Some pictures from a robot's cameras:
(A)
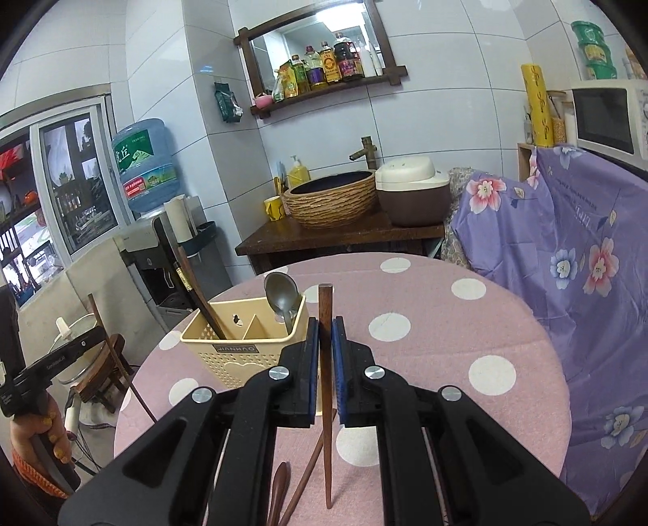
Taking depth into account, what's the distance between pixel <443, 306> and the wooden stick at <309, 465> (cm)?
33.3 cm
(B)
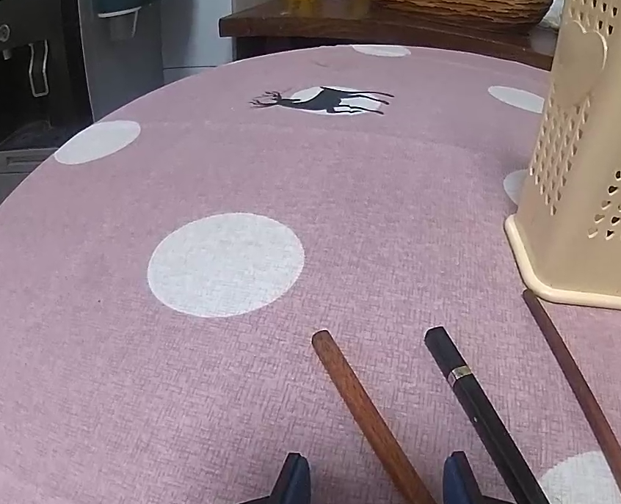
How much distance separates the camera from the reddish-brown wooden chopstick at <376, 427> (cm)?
13.1 cm
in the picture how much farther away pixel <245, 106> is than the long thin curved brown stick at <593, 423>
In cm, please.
21.5 cm
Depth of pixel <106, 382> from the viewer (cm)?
14.7 cm
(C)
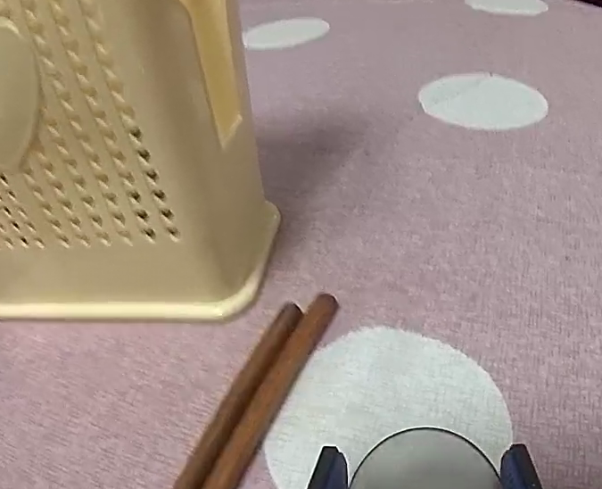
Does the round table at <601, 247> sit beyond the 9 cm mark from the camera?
yes
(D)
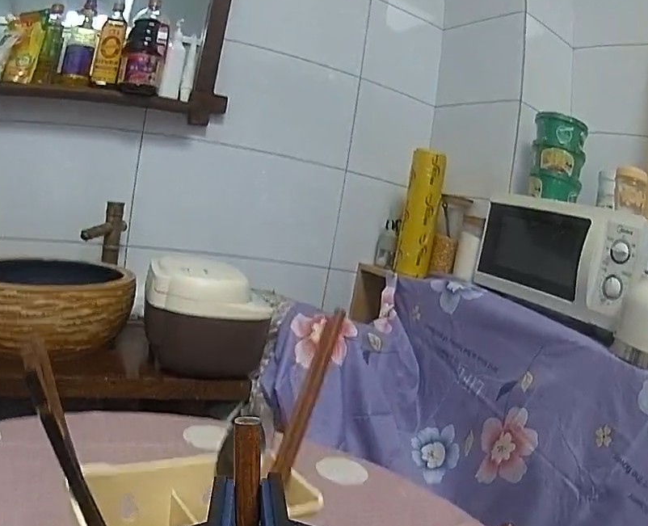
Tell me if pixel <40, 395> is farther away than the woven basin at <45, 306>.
no
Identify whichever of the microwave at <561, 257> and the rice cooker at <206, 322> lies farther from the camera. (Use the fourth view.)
the microwave
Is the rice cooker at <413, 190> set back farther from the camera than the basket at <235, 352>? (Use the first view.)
yes
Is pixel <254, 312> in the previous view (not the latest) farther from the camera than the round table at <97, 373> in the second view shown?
yes
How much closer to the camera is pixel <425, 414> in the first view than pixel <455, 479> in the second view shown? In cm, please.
3.2 cm
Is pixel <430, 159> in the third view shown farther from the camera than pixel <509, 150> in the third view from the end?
no
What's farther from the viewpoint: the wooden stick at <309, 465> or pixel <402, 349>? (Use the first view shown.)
pixel <402, 349>
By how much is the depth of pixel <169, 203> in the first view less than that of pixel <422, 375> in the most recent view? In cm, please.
42.1 cm
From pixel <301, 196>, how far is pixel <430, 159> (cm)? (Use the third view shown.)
6.0 cm
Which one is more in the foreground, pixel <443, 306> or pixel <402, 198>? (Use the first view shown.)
pixel <443, 306>
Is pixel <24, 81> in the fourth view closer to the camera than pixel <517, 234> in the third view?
no
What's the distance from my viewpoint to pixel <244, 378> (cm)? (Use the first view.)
25.3 cm
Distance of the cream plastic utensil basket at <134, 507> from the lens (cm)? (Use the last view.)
25.8 cm
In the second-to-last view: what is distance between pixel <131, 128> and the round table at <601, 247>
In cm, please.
16.5 cm
